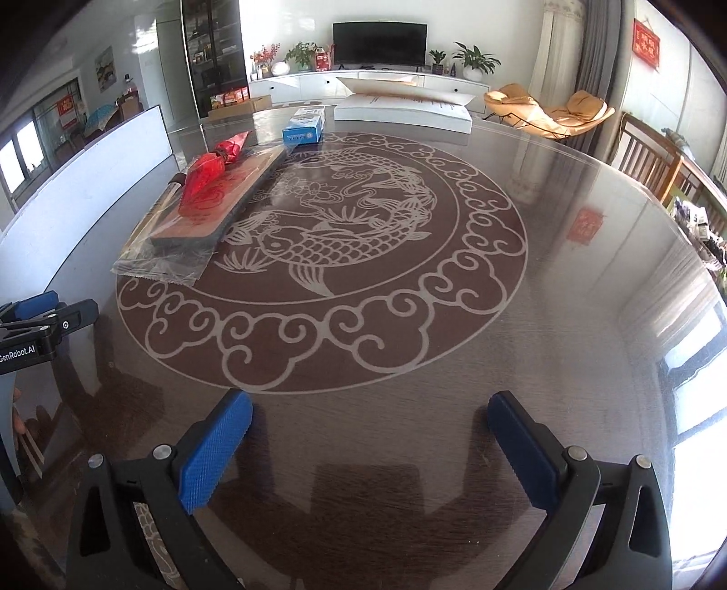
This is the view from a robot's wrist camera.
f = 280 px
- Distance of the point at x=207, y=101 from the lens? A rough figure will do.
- approx. 217 centimeters
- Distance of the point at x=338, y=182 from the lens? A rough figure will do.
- approx. 22 centimeters
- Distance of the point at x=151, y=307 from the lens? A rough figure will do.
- approx. 14 centimeters
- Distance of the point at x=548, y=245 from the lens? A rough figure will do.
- approx. 18 centimeters
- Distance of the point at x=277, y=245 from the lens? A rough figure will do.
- approx. 17 centimeters
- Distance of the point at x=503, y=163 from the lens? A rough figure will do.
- approx. 27 centimeters
